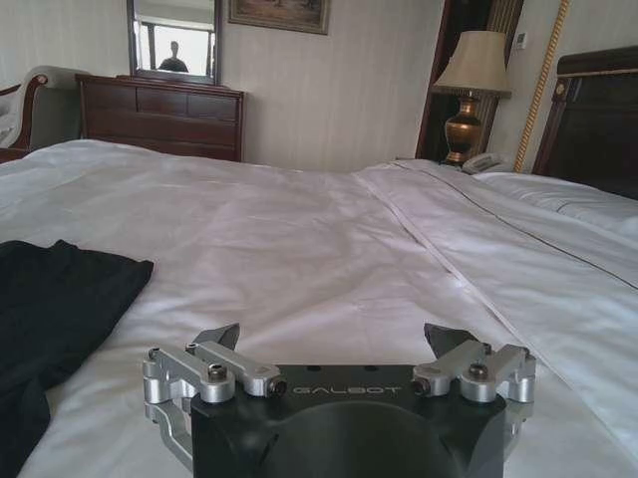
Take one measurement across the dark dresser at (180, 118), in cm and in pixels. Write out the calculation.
Real size ≈ 114.0 cm
Edge pixels: (81, 107), (241, 125)
Size in pixels = √((241 - 81)² + (125 - 107)²) = 161 px
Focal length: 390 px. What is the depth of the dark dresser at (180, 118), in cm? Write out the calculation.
Distance from the camera = focal length · real size / size in pixels = 390 · 114.0 / 161 = 276.1 cm
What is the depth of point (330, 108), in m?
3.43
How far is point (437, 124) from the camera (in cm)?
341.4
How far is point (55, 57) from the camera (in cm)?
308.3
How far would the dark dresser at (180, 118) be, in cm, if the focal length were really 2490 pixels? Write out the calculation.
Distance from the camera = focal length · real size / size in pixels = 2490 · 114.0 / 161 = 1763.1 cm
